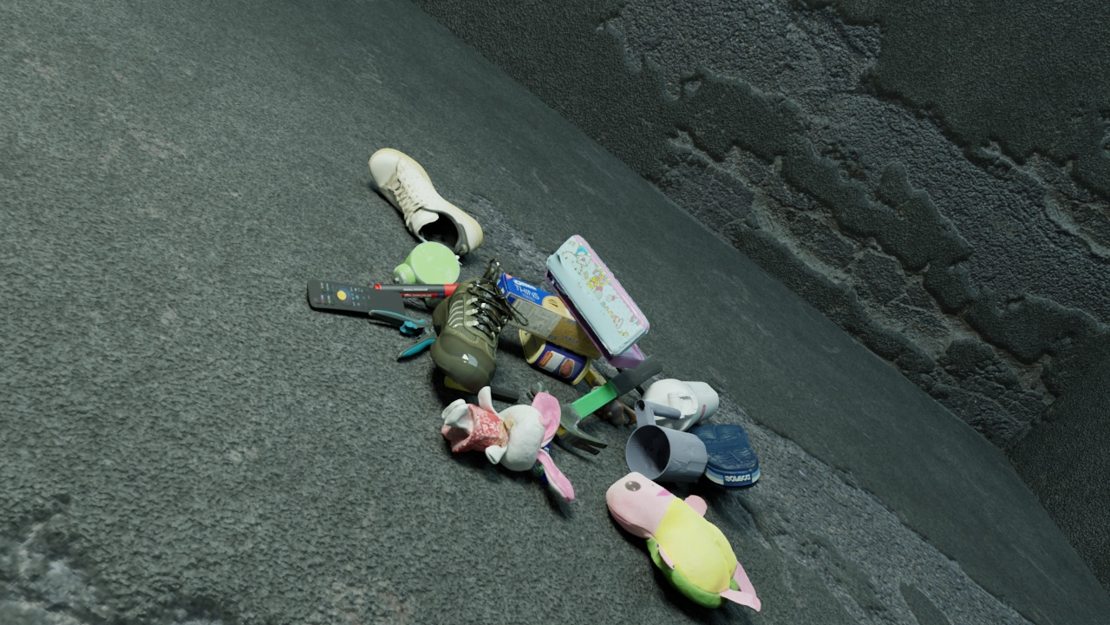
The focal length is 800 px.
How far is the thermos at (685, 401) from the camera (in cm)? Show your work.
Edges: (643, 399), (719, 399)
Real span across the view ≈ 13.5 cm
Span in the image = 719 - 643 = 76 px
Distance = focal length * real span / span in the image = 800 * 13.5 / 76 = 142.1 cm
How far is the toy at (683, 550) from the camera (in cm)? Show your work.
Edges: (633, 472), (757, 611)
Real span across the view ≈ 24.3 cm
Span in the image = sqrt((757 - 633)^2 + (611 - 472)^2) = 186 px
Distance = focal length * real span / span in the image = 800 * 24.3 / 186 = 104.5 cm
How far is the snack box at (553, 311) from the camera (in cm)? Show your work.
Edges: (501, 275), (600, 356)
Real span across the view ≈ 19.9 cm
Span in the image = sqrt((600 - 501)^2 + (356 - 275)^2) = 128 px
Distance = focal length * real span / span in the image = 800 * 19.9 / 128 = 124.4 cm
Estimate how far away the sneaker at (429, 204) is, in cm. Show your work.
Edges: (372, 154), (470, 252)
Real span across the view ≈ 24.0 cm
Span in the image = sqrt((470 - 372)^2 + (252 - 154)^2) = 139 px
Distance = focal length * real span / span in the image = 800 * 24.0 / 139 = 138.1 cm
